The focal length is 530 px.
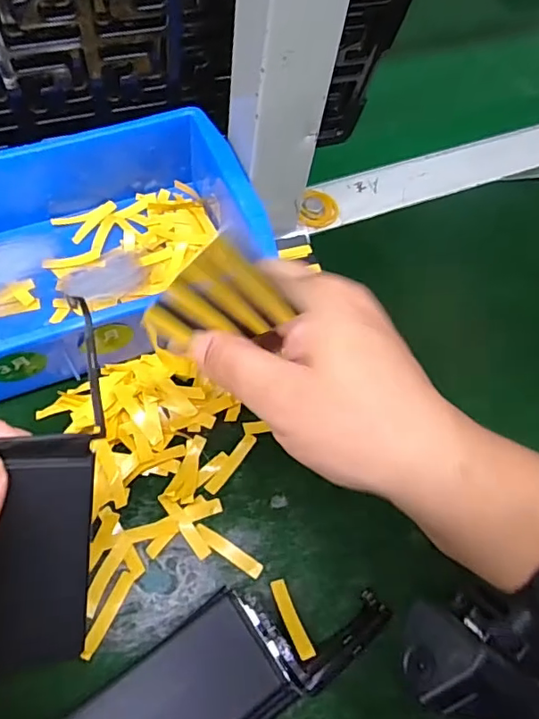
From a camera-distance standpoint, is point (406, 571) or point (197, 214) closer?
point (406, 571)

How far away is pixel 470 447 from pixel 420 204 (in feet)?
0.86

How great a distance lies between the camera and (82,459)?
18.8cm

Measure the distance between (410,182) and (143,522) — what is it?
0.31 meters

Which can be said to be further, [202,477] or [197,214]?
[197,214]

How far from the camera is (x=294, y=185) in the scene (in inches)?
13.00

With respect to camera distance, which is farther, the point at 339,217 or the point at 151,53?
the point at 339,217

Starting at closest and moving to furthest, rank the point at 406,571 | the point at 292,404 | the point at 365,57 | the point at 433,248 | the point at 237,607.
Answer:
1. the point at 292,404
2. the point at 237,607
3. the point at 406,571
4. the point at 365,57
5. the point at 433,248

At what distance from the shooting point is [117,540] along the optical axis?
269 mm

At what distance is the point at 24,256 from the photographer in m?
0.33

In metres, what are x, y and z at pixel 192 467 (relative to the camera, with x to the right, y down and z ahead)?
(-0.042, 0.058, 0.290)

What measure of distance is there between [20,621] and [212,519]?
103mm

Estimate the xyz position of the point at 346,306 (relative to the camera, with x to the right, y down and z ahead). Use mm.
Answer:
(28, -19, 193)

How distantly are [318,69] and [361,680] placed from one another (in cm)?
29.1

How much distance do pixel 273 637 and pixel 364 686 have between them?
0.05 meters

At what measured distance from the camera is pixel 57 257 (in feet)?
1.10

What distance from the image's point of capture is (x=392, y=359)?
193 millimetres

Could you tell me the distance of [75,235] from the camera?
0.34 metres

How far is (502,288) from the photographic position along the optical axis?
36.6cm

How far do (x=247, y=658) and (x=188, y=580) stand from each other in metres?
0.05

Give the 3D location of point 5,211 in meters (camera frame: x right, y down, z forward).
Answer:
(-0.177, -0.100, 0.346)

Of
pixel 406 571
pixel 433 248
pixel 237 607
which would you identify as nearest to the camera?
pixel 237 607

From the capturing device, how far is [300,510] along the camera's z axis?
0.948ft
